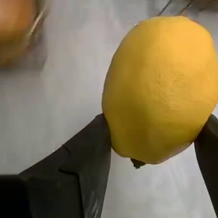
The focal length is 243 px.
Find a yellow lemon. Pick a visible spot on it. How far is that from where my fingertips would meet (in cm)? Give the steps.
Where the fingertips would meet: pixel (150, 125), depth ≈ 10.9 cm
Yellow lemon: pixel (162, 87), depth ≈ 8.4 cm
Ahead = object depth − fingertip depth = 8.4 − 10.9 = -2.5 cm
Right of the fingertips ≈ 0.2 cm
Down from the fingertips ≈ -1.7 cm
Straight-line distance = √(ahead² + right² + down²) = √((-2.5)² + 0.2² + (-1.7)²) = 3.0 cm
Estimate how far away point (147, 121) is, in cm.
8.8
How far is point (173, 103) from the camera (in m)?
0.085
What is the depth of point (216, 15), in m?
0.293
